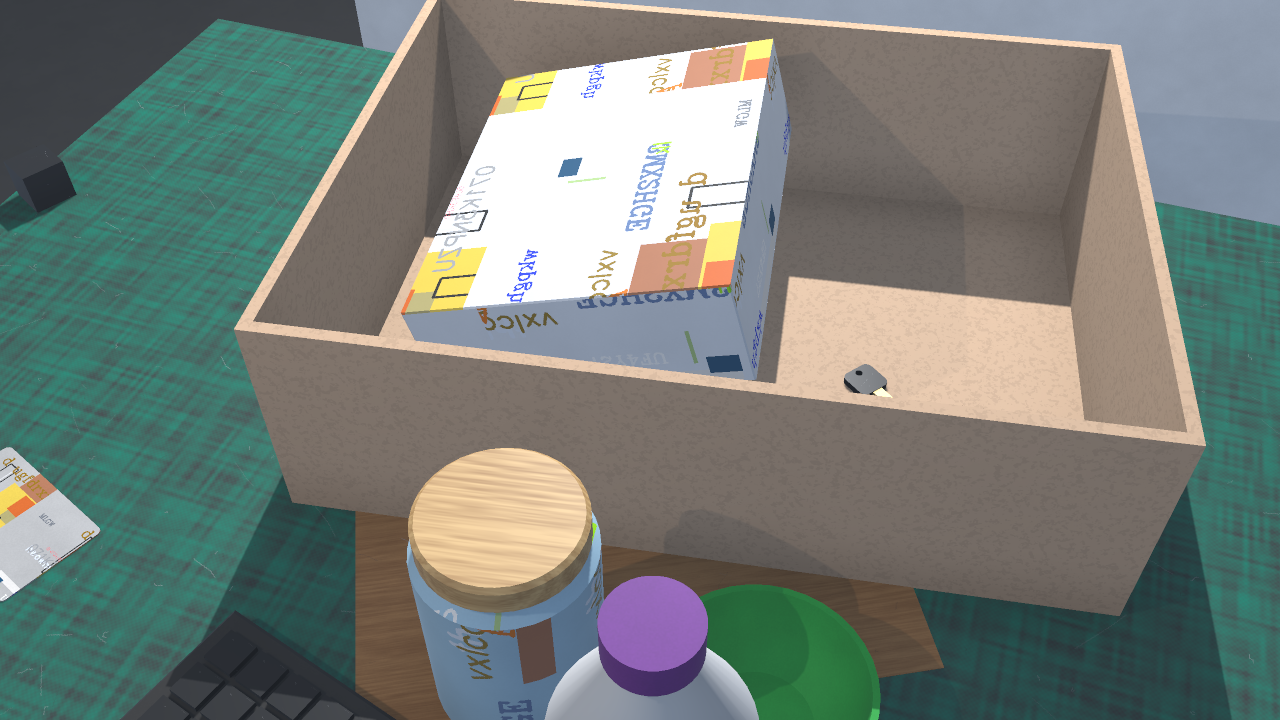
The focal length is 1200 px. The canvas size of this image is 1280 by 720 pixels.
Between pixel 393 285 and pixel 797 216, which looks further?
pixel 797 216

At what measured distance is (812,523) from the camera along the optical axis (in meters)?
0.542

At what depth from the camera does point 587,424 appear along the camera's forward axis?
52.0cm

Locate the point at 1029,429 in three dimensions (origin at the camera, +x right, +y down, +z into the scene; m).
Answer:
(0.155, 0.028, 0.477)

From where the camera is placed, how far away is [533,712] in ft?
1.581

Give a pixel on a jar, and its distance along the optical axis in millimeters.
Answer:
[504,580], 428 millimeters

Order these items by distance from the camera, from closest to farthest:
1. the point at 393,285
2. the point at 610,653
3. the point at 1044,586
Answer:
the point at 610,653, the point at 1044,586, the point at 393,285

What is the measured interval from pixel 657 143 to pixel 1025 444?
9.93 inches

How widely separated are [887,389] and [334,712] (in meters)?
0.328

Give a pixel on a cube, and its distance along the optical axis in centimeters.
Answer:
(40,178), 75.3 centimeters

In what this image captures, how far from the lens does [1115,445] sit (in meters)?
0.475

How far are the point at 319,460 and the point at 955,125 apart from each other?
41.9 centimetres

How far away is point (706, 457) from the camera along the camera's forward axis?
1.712 feet

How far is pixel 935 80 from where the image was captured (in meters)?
0.703

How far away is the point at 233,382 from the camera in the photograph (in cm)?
65.8

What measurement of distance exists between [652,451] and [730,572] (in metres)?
0.084

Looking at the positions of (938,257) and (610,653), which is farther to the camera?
(938,257)

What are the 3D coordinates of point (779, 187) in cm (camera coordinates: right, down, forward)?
(7.7, -9.5, 66.2)

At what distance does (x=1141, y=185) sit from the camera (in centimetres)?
58.4
